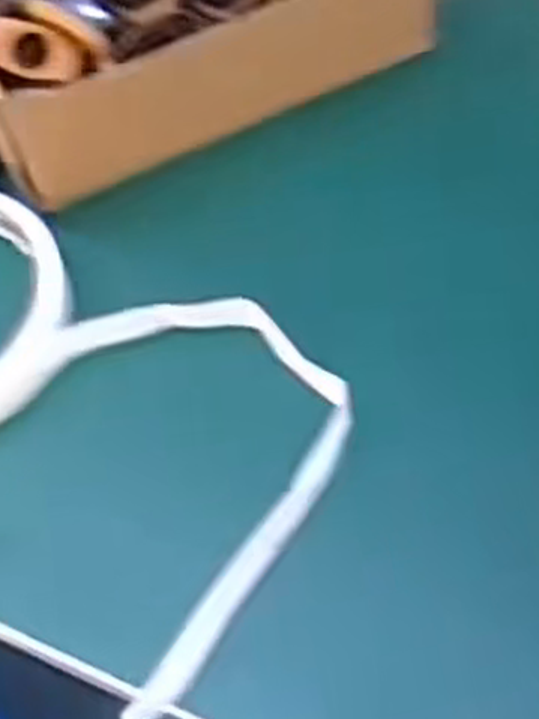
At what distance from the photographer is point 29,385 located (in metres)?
0.367

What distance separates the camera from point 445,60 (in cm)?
43.7

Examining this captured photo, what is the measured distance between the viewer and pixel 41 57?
1.346 feet

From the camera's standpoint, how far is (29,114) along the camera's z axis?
0.368m

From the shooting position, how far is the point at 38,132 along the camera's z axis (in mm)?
373

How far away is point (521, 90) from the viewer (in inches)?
16.69

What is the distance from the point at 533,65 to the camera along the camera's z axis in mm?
421

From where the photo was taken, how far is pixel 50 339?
0.369 metres

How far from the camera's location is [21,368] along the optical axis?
36.6 cm
